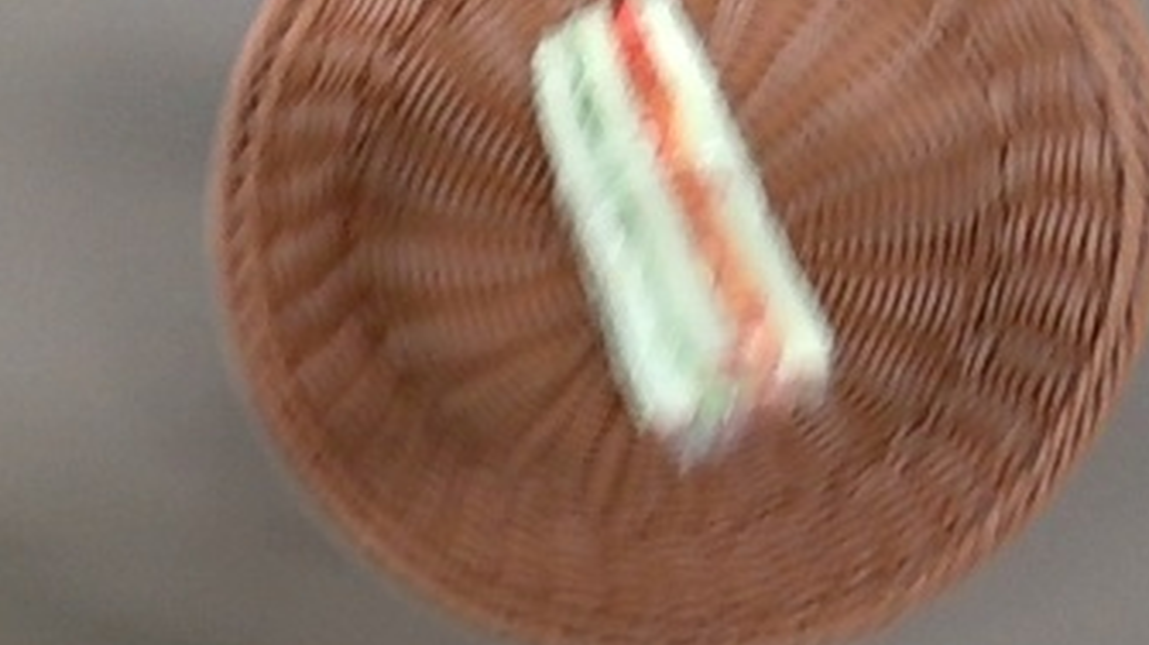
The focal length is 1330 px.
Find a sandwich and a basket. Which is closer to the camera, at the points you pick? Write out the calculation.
Sandwich: at (680, 221), depth ≈ 37.2 cm
Basket: at (361, 437), depth ≈ 46.9 cm
Comparison: 37.2 < 46.9
Answer: sandwich
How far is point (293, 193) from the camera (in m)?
0.44
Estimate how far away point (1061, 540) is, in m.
0.49
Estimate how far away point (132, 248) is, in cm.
49.1
